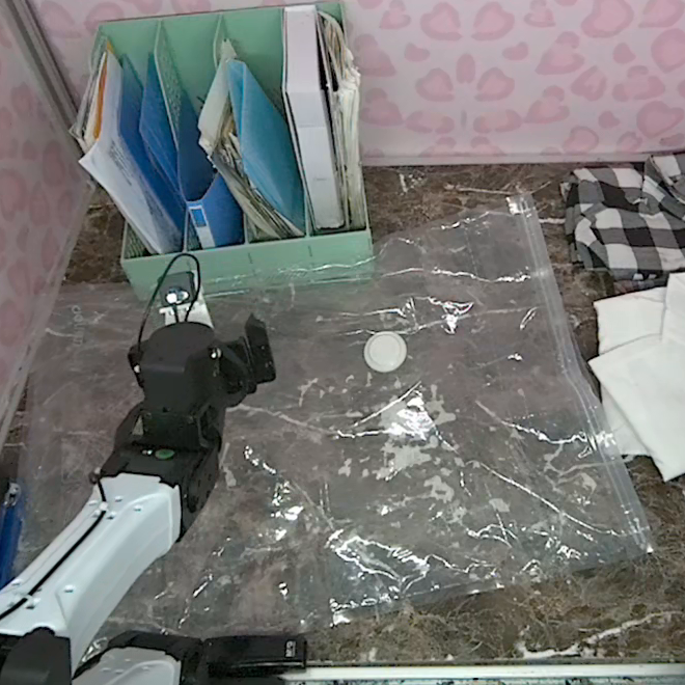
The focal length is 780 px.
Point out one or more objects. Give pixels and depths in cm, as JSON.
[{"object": "white binder", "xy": [305, 75], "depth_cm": 96.5}]
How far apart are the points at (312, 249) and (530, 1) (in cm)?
45.4
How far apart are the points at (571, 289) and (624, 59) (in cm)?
34.9
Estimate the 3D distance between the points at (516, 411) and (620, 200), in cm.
36.7
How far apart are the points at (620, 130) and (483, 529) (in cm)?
66.9
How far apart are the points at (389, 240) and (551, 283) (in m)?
0.23
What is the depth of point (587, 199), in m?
1.14
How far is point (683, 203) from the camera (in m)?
1.12
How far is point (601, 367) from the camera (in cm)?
94.8
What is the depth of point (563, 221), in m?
1.15
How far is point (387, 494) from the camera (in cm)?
89.8
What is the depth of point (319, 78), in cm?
96.5
